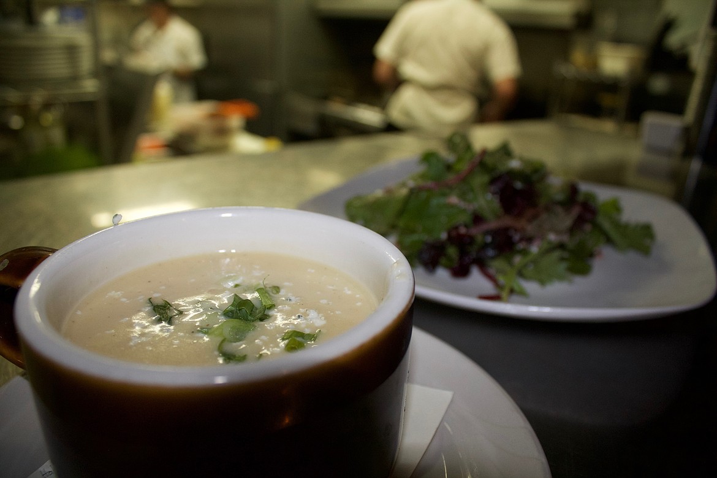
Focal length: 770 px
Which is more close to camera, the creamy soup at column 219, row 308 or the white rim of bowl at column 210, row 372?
the white rim of bowl
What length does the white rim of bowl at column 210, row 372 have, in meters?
about 0.107 meters
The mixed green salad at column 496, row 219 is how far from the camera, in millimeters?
about 446 millimeters
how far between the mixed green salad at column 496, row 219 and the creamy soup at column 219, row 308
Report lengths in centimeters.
about 23.8 centimeters
